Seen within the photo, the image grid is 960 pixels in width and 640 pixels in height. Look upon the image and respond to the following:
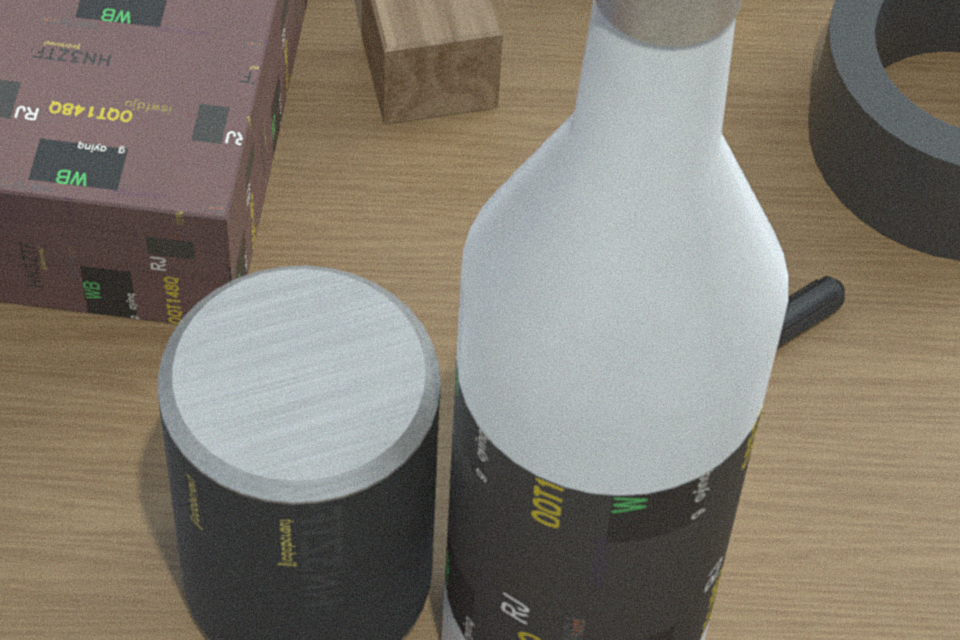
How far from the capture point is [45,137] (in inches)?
29.29

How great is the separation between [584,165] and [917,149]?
276mm

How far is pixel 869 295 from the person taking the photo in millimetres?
796

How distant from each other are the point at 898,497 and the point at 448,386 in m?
0.143

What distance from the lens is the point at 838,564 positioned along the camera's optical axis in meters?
0.740

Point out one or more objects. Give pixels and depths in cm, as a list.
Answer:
- block (432,56): 80.4 cm

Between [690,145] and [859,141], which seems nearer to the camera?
[690,145]

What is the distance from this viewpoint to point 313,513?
0.628 meters

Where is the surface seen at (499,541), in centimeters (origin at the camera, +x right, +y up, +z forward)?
(0.5, -5.6, 61.6)

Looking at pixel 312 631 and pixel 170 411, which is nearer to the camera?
pixel 170 411

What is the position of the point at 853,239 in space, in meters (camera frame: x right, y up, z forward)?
(0.123, 0.027, 0.809)

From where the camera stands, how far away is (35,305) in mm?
780

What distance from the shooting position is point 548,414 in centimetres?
55.6

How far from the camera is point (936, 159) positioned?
76.9 centimetres

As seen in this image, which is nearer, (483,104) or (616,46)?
(616,46)

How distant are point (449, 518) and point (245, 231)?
0.158m

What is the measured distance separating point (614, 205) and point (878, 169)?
288 mm

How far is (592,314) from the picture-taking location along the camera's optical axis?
535mm
